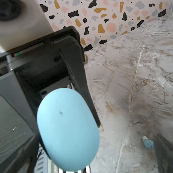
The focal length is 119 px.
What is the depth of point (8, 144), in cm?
39.1
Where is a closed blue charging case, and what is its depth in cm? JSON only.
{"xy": [67, 134], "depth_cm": 8.7}
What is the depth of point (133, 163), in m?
0.266
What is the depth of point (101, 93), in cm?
42.6
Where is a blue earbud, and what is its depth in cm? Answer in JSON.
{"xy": [148, 142], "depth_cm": 27.4}
